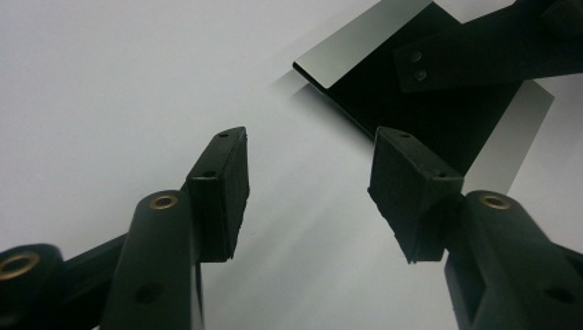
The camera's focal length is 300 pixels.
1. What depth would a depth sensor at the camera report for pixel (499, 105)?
23.1 centimeters
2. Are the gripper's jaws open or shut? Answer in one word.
Open
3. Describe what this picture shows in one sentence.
Two black gripper fingers are held apart over a plain white surface, with a flat black and silver object attached to a dark riveted arm at the upper right.
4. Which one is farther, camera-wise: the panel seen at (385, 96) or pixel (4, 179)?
the panel seen at (385, 96)
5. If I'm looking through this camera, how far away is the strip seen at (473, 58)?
18.7 centimeters
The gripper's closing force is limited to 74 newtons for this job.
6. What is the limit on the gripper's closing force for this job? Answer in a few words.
74 newtons
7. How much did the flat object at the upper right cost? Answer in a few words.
Can't tell from the photo
